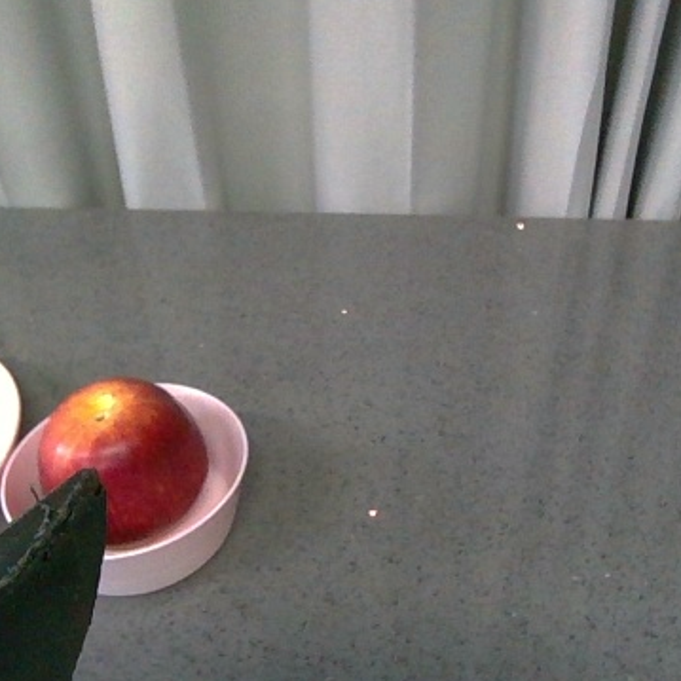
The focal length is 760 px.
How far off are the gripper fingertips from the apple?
roughly 268 mm

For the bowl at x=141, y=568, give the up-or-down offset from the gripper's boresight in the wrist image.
199 mm down

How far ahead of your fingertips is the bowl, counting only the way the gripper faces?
roughly 165 mm

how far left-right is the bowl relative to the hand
106 mm to the left

